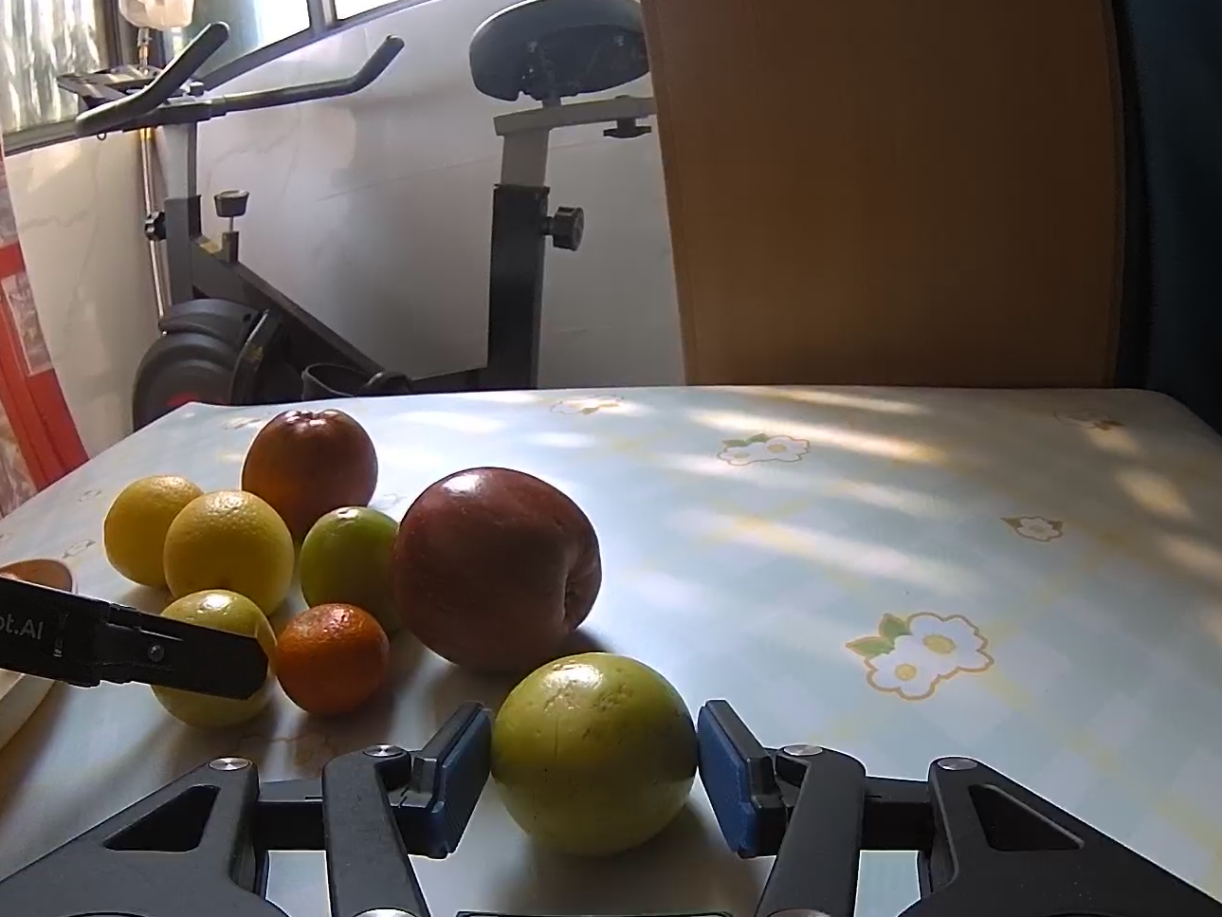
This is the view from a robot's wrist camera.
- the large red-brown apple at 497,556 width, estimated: 6.4 cm
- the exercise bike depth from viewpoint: 96.2 cm
